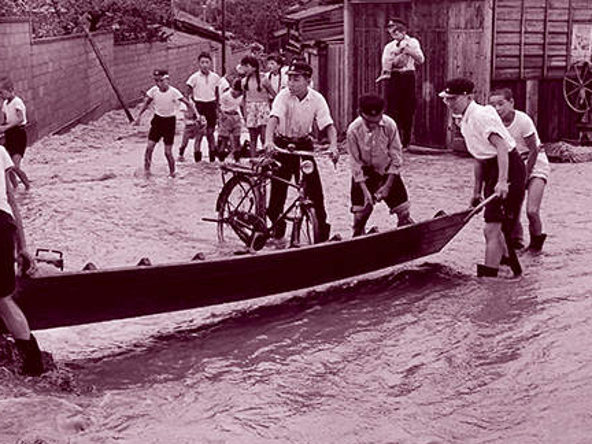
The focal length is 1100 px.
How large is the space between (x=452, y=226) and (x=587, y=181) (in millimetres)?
6549

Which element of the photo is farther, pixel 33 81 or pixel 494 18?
pixel 33 81

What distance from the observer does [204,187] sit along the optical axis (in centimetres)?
1570

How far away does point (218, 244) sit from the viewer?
1165 cm

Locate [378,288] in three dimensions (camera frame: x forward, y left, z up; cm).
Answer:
(1007, -76, -61)

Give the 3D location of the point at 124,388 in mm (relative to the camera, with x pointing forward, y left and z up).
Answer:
(7362, 1151, -1114)

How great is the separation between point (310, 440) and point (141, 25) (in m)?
30.7

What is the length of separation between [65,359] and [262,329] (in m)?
1.64

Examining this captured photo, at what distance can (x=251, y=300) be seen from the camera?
376 inches

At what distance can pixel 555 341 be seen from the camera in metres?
8.35

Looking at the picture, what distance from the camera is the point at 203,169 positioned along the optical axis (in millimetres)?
17567

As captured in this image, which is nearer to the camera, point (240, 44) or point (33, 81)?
point (33, 81)

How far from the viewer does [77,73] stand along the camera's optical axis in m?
27.8

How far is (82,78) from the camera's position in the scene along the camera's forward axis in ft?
93.8

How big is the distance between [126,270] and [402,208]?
355 cm

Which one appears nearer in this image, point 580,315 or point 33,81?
point 580,315

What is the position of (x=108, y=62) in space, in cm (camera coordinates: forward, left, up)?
(3206, 545, 465)

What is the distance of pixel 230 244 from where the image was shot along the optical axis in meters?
11.7

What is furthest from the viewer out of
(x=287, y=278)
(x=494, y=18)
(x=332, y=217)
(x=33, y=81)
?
(x=33, y=81)

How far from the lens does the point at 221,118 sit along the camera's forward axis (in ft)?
57.3

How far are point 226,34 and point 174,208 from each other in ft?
118

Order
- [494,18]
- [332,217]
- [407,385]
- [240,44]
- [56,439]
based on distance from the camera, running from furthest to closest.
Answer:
[240,44] → [494,18] → [332,217] → [407,385] → [56,439]

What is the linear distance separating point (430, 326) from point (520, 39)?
11209 mm
